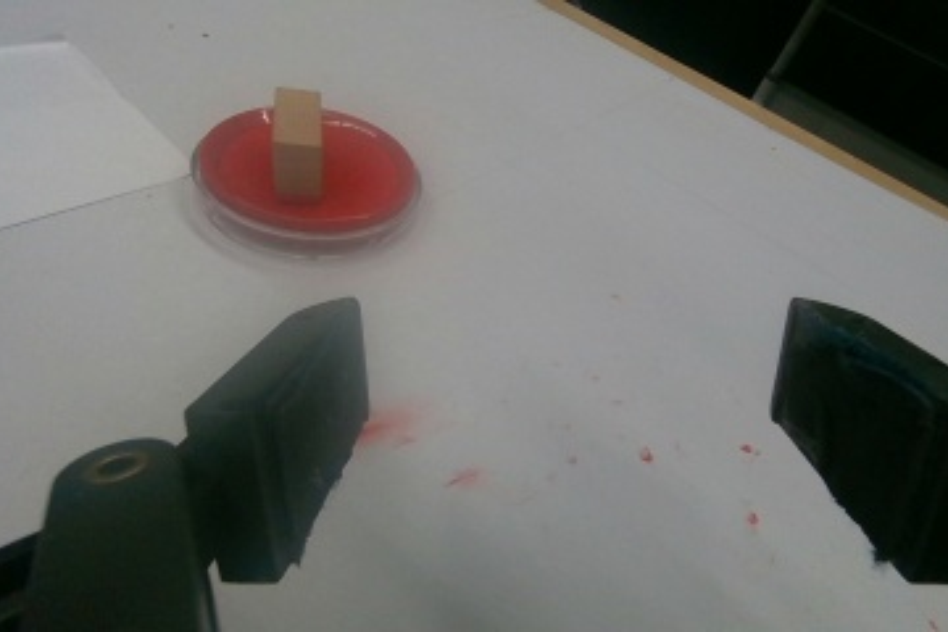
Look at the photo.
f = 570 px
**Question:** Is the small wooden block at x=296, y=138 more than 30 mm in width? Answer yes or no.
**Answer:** no

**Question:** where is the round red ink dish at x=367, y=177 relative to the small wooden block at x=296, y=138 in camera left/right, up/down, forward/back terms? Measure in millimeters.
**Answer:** right: 13 mm, down: 4 mm and forward: 35 mm

